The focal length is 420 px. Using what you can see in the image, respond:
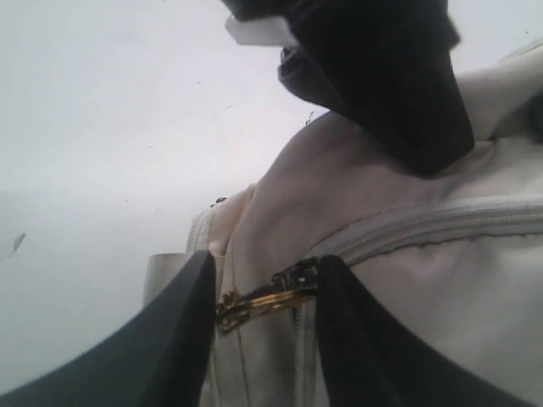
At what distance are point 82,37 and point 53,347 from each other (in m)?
0.28

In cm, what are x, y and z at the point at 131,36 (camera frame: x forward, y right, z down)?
(39.7, -13.0, -14.1)

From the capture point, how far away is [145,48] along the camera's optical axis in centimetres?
39.1

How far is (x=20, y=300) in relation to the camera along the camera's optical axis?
31.7 centimetres

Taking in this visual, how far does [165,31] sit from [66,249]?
0.21m

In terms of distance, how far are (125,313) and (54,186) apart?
123mm

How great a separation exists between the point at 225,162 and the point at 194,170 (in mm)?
26

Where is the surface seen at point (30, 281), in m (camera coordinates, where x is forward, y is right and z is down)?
(0.322, -0.183, 0.073)

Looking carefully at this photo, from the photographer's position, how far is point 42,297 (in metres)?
0.32

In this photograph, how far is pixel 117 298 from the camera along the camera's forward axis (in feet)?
1.03

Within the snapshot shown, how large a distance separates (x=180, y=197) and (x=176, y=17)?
7.19 inches

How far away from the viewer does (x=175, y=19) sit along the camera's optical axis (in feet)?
1.31

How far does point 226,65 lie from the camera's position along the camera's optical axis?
1.240ft

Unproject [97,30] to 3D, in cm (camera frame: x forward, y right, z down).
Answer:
(40.2, -16.5, -14.8)

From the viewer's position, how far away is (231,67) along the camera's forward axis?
0.38 meters

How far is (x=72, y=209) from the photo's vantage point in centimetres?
34.0

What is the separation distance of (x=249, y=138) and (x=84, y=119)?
0.15m

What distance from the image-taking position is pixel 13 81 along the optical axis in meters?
0.39
